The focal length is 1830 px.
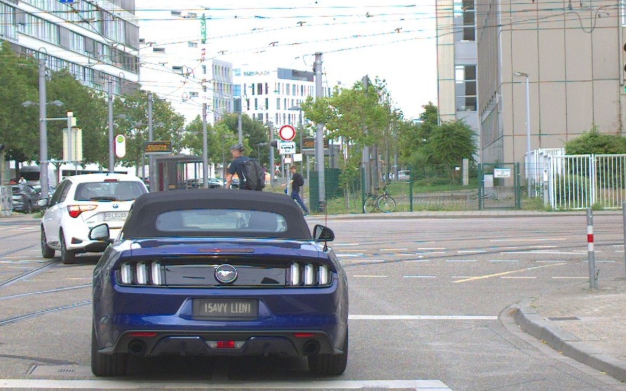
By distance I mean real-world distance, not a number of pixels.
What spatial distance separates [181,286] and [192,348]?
467 millimetres

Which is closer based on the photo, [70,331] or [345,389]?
[345,389]

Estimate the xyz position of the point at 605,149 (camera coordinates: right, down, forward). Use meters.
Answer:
(10.92, -1.68, 68.27)

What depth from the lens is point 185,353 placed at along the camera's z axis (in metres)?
12.5

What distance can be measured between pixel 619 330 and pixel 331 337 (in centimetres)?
474

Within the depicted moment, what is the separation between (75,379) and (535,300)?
358 inches

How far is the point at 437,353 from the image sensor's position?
15672mm

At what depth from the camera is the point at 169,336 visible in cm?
1248

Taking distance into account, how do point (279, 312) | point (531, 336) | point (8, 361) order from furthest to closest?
1. point (531, 336)
2. point (8, 361)
3. point (279, 312)

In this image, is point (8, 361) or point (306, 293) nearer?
point (306, 293)

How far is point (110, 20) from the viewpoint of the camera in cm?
4562

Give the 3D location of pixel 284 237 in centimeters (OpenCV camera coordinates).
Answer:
(-20, 30, 1302)

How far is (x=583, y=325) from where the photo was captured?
56.3 ft

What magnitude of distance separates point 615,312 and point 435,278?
696 cm

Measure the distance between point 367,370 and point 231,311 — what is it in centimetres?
203

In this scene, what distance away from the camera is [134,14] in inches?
1798

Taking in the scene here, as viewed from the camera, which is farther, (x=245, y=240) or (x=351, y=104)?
(x=351, y=104)

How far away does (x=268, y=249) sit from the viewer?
12.8 meters

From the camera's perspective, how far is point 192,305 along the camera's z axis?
12.4 m

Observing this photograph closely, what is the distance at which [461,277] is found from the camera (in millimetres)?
25372

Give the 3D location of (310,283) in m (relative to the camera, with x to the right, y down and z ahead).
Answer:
(-0.02, 0.60, 12.57)

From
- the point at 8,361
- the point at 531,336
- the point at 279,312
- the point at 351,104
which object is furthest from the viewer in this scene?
the point at 351,104

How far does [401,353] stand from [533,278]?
32.3 ft
